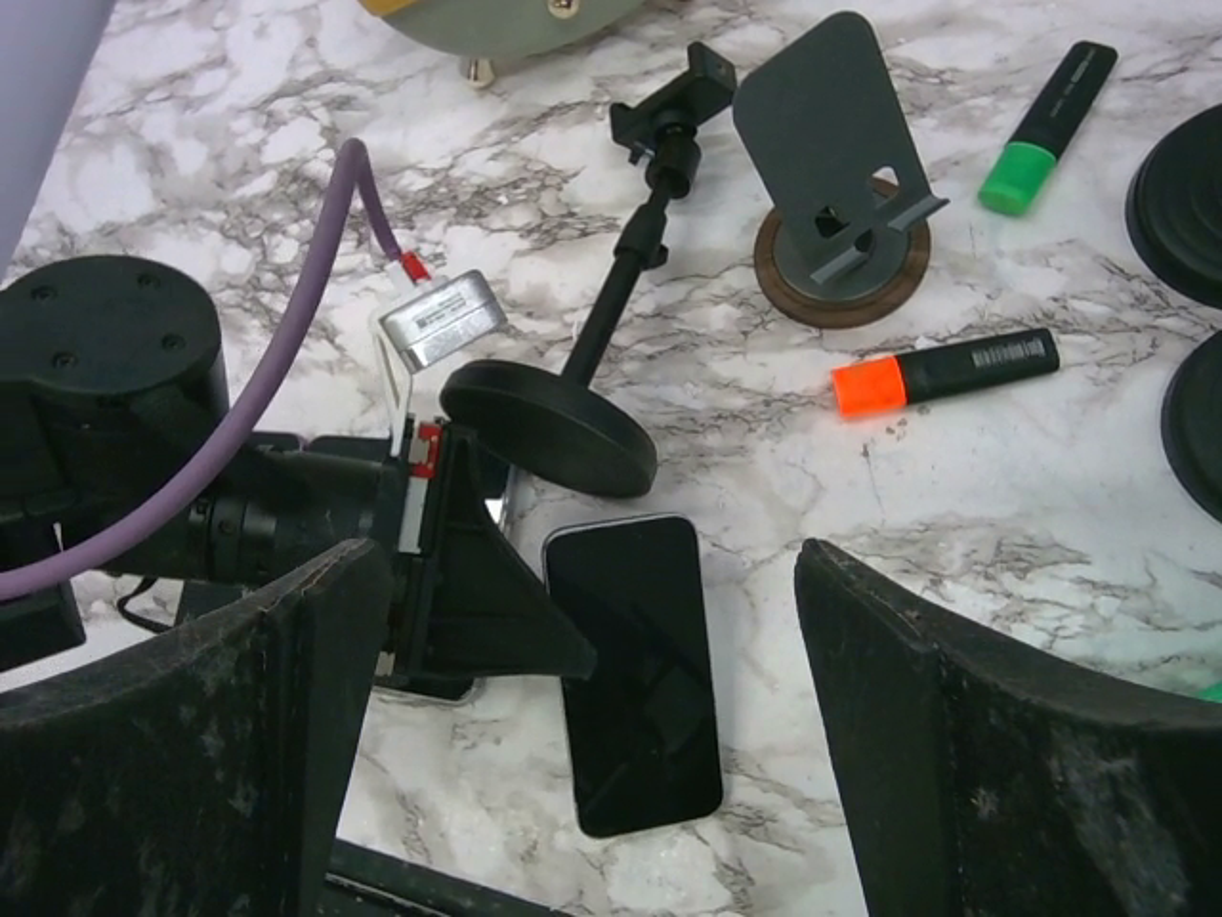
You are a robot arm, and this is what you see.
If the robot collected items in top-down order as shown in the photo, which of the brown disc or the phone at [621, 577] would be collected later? The phone
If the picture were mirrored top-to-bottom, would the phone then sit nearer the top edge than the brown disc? Yes
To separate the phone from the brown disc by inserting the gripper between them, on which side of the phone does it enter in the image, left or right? Right
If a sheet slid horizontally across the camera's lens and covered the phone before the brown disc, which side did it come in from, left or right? Left
